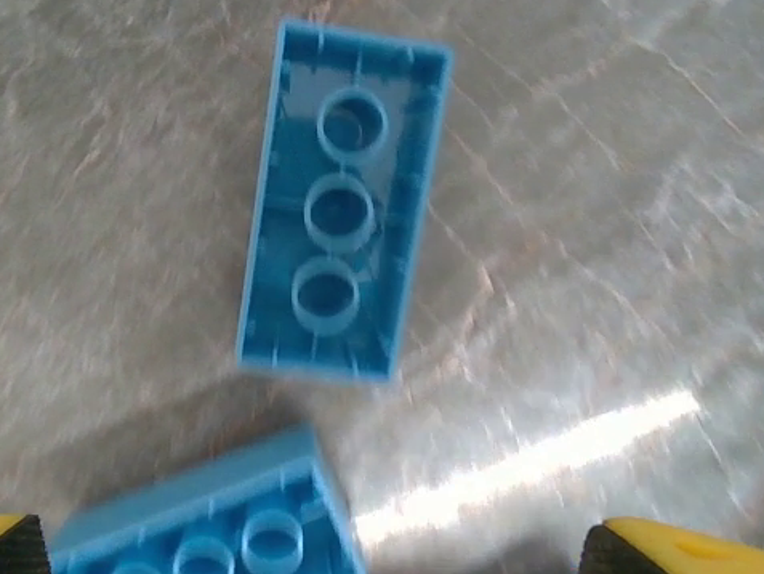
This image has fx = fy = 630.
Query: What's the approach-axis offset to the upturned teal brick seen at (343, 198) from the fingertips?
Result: 2.0 in.
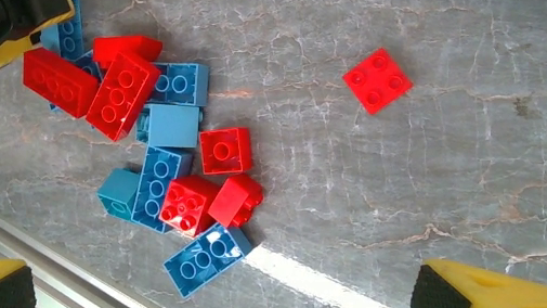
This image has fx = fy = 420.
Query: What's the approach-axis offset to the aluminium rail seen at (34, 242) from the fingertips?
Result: 9.9 in.
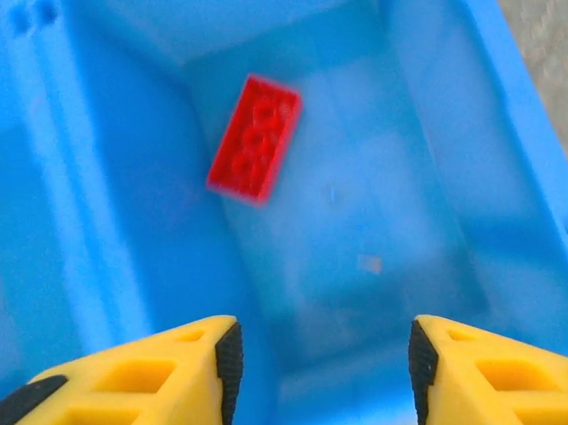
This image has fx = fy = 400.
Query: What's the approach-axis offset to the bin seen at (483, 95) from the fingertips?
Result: 2.8 in.
